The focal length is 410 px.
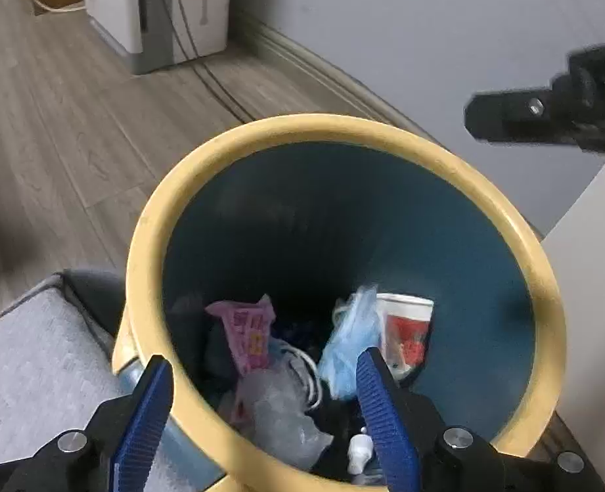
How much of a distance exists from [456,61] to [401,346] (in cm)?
42.3

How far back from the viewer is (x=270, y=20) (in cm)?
78.2

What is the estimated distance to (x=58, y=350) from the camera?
18.2 centimetres

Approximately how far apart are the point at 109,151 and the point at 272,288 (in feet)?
1.356

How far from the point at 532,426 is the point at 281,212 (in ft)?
0.761

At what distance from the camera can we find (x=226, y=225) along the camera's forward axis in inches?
10.96

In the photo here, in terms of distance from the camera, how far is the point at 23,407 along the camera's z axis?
0.524 feet

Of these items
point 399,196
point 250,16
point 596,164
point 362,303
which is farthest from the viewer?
point 250,16

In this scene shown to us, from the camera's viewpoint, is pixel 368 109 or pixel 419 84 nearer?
pixel 419 84

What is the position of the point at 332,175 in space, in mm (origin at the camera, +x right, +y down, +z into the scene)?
(23, -55, 308)

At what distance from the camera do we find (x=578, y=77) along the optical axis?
0.082 meters

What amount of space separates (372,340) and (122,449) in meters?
0.310

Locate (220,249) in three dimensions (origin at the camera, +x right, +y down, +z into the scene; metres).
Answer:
(-0.059, 0.002, 0.286)

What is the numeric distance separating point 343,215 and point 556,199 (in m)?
0.369

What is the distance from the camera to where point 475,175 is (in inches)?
10.92

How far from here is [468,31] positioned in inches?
18.98

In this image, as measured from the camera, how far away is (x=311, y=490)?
138 millimetres

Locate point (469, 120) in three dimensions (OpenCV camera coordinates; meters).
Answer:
(0.068, -0.050, 0.148)

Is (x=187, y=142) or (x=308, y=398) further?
(x=187, y=142)

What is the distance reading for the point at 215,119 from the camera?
688 millimetres

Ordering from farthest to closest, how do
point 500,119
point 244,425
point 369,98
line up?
1. point 369,98
2. point 244,425
3. point 500,119

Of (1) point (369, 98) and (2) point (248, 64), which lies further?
(2) point (248, 64)

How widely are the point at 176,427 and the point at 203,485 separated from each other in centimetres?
2.8
